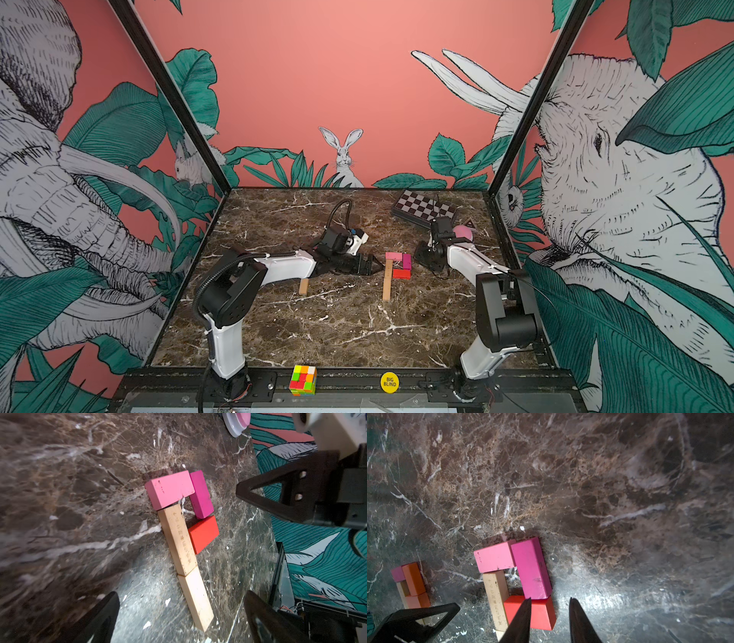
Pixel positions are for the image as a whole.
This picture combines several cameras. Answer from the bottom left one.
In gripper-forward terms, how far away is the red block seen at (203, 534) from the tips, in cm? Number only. 8.8
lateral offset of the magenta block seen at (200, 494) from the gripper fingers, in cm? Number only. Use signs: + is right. +2.8
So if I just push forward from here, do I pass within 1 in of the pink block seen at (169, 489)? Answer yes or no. No.
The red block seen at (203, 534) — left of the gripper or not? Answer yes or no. No.
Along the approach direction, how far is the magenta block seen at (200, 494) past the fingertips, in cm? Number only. 11.5
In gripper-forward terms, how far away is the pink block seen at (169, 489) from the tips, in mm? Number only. 81
